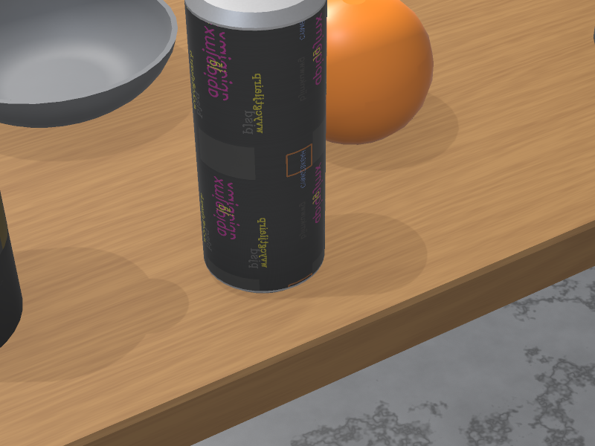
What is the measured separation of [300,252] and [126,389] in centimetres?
9.1

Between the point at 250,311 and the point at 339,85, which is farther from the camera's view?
the point at 339,85

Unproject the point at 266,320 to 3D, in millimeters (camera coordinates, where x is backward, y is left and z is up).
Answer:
(-484, 13, -40)

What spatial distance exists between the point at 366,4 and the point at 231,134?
136 millimetres

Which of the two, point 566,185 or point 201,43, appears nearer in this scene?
point 201,43

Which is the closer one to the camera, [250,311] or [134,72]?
[250,311]

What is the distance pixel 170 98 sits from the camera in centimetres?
61.7

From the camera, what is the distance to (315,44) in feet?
1.412

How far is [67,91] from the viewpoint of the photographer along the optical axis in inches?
24.25

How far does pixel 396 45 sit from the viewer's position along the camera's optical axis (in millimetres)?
538

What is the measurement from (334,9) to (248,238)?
13.2 centimetres

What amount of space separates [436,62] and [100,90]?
19.3 centimetres

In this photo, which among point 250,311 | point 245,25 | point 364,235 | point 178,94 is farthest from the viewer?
point 178,94

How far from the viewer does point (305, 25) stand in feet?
1.379

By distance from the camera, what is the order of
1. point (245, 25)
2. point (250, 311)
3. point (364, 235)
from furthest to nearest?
point (364, 235) > point (250, 311) > point (245, 25)

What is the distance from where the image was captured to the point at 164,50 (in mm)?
588

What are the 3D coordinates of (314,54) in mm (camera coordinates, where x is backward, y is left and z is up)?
(-432, -6, 62)

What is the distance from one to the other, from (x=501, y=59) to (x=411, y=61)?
12.0 centimetres

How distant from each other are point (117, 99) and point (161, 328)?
140 millimetres

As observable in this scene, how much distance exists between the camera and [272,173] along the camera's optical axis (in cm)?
45.3

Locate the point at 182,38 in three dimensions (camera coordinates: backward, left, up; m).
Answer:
(-0.666, 0.066, 0.105)

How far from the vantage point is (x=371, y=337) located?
0.492 meters

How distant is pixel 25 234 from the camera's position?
1.737 ft
